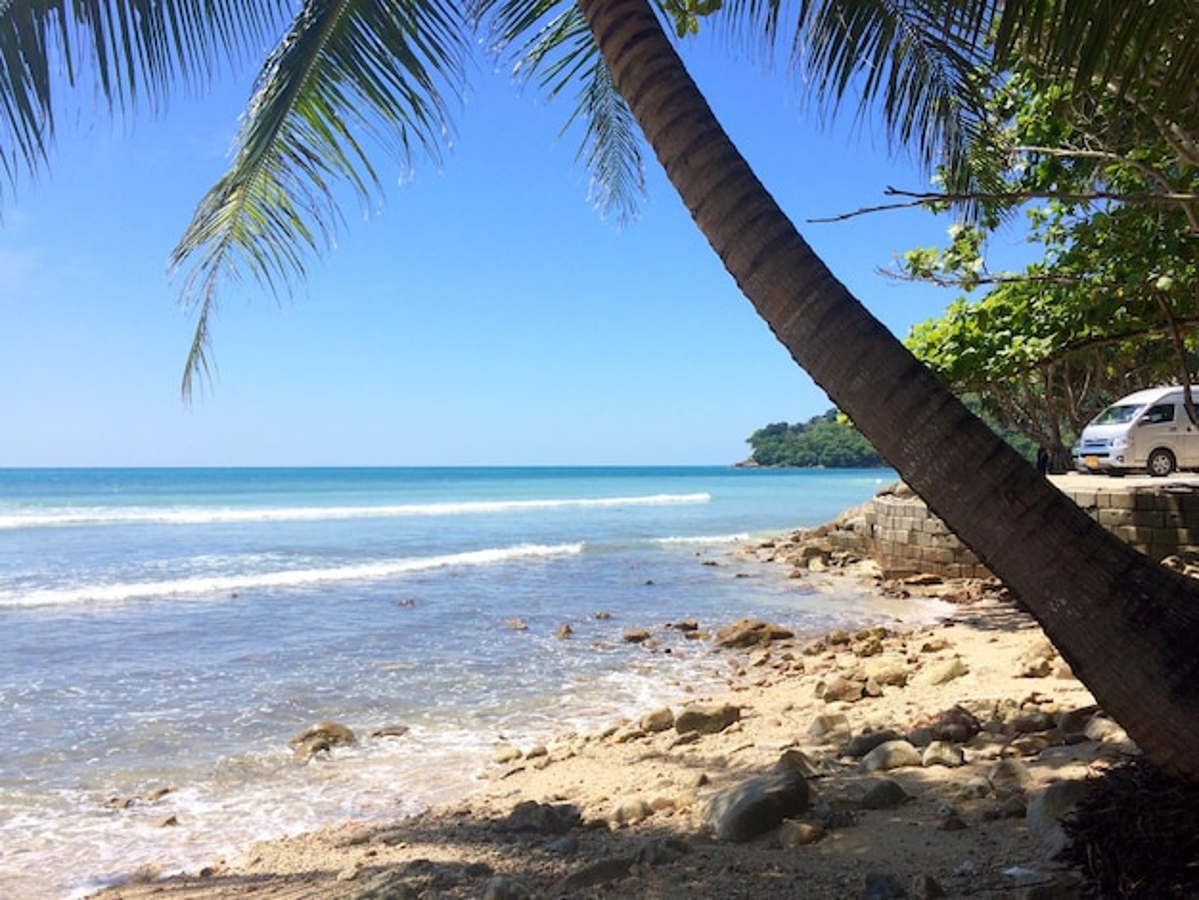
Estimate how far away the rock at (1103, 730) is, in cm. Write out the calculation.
Edges: (1083, 731), (1127, 737)
Real size ≈ 21.9 cm
Apparent size = √((1127 - 1083)² + (737 - 731)²) = 44 px
Focal length ≈ 970 px
Distance = focal length · real size / apparent size = 970 · 21.9 / 44 = 482.8 cm
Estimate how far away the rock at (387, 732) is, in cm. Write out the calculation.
Edges: (371, 732), (408, 730)
Real size ≈ 29.4 cm
Apparent size = √((408 - 371)² + (732 - 730)²) = 37 px
Distance = focal length · real size / apparent size = 970 · 29.4 / 37 = 770.8 cm
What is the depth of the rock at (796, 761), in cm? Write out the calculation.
Edges: (775, 764), (824, 774)
Real size ≈ 26.7 cm
Apparent size = √((824 - 775)² + (774 - 764)²) = 50 px
Distance = focal length · real size / apparent size = 970 · 26.7 / 50 = 518.0 cm
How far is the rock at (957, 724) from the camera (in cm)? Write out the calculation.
Edges: (933, 726), (980, 726)
Real size ≈ 26.8 cm
Apparent size = 980 - 933 = 47 px
Distance = focal length · real size / apparent size = 970 · 26.8 / 47 = 553.1 cm
